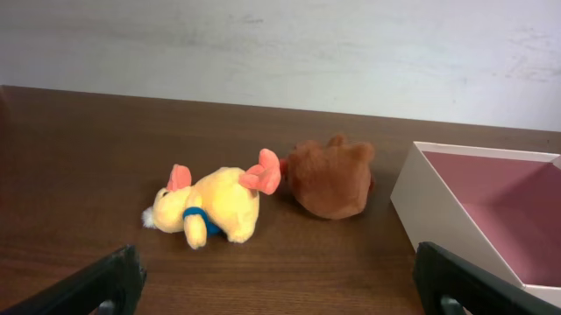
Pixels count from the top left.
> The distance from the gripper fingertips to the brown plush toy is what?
23.9 cm
